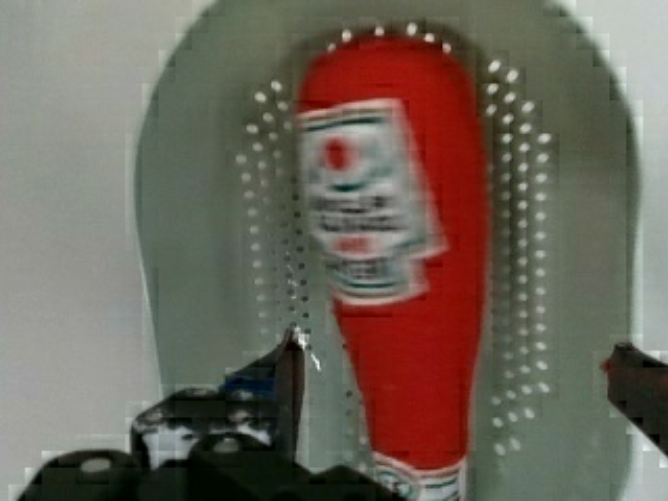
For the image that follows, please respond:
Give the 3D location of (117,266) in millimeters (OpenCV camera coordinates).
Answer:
(-95, 7, 281)

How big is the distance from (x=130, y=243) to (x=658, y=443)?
214 mm

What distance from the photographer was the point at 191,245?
0.277 m

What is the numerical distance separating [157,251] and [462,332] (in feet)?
0.435

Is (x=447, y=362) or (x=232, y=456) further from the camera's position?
(x=447, y=362)

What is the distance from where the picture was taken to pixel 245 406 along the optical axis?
120mm

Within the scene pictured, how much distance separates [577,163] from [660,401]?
0.142 meters

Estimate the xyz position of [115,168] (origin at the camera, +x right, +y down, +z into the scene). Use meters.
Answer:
(-0.095, -0.036, 0.279)

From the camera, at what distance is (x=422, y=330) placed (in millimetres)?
235

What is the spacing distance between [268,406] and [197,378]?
0.171 metres

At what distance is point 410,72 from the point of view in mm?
224

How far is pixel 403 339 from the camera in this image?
0.235m

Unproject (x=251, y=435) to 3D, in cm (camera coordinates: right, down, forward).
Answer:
(-1.4, 3.1, 10.7)

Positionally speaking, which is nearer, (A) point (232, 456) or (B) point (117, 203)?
(A) point (232, 456)

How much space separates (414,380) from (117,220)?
145mm

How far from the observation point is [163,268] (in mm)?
278

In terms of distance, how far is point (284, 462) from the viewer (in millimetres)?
99

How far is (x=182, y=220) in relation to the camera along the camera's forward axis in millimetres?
276

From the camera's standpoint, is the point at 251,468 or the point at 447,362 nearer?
the point at 251,468

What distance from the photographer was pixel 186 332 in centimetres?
28.1

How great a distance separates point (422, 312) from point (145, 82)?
155mm
